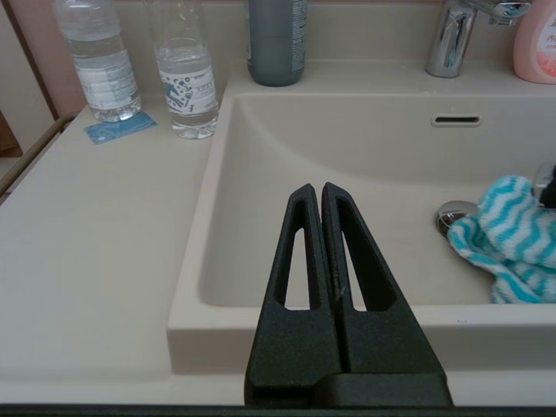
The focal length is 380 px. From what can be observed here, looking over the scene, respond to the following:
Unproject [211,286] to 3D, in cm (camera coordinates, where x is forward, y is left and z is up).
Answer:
(25.7, 4.5, -5.3)

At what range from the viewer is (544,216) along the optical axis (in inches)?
13.23

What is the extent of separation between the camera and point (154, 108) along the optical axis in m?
0.53

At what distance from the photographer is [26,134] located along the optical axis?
2.037 feet

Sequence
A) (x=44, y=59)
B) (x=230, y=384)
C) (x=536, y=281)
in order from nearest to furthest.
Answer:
(x=230, y=384) < (x=536, y=281) < (x=44, y=59)

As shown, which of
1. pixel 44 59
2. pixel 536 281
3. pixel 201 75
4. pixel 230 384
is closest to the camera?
pixel 230 384

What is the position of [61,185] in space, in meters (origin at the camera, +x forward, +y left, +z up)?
(0.407, 0.233, 0.025)

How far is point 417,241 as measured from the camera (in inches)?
17.15

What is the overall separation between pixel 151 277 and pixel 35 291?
0.09 meters

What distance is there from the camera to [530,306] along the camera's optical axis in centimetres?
22.8

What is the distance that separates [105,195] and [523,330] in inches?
15.10

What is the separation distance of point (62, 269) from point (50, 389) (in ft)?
0.35

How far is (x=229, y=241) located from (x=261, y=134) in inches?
8.34

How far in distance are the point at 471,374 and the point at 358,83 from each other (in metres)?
0.36

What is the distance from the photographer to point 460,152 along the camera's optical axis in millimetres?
494

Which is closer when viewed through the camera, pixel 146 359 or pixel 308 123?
pixel 146 359

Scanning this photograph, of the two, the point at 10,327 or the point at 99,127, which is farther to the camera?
the point at 99,127

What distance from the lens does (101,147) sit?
1.518ft

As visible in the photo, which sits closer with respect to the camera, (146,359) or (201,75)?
(146,359)

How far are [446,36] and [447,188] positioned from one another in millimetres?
195

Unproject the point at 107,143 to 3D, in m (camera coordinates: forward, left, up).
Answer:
(0.469, 0.211, 0.081)

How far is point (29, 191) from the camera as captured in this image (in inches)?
15.63

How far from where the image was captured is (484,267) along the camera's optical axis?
376 millimetres
